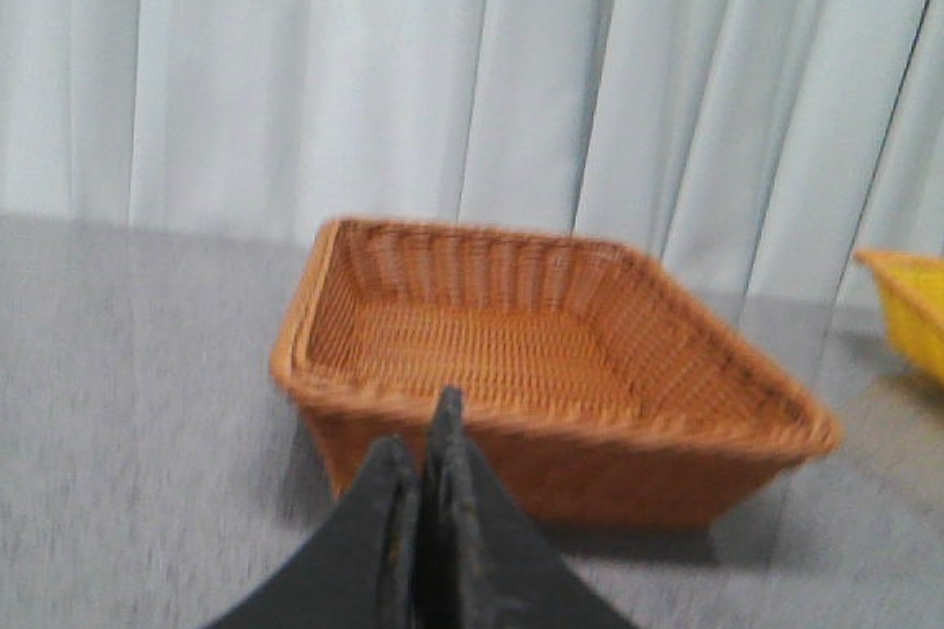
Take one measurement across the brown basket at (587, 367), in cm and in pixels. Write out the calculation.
Actual size ≈ 23.8 cm
Edges: (276, 345), (823, 409)
Size in the image = √((823 - 276)² + (409 - 345)²) = 551 px
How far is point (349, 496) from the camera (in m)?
0.100
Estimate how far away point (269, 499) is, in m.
0.354
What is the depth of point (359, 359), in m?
0.493
